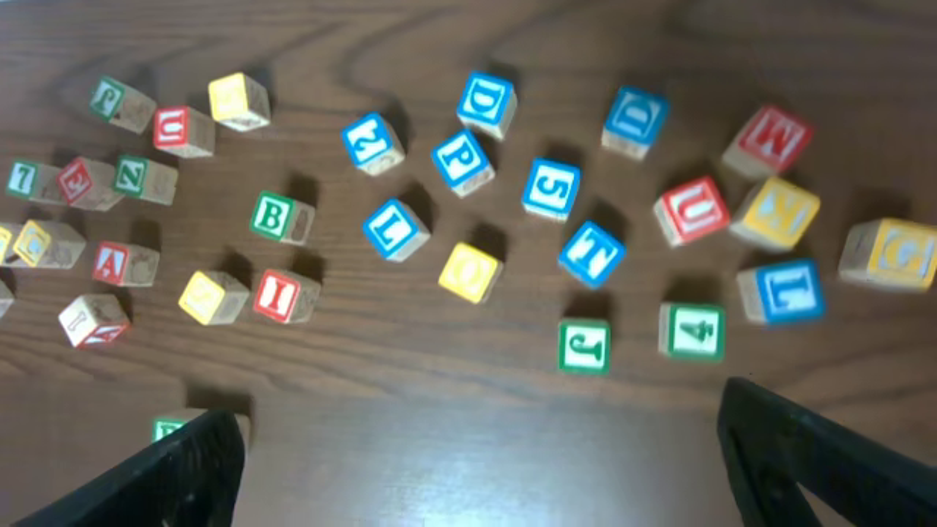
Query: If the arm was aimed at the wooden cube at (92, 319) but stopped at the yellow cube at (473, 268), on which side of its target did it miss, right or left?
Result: right
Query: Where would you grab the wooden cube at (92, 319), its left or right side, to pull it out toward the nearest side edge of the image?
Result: left
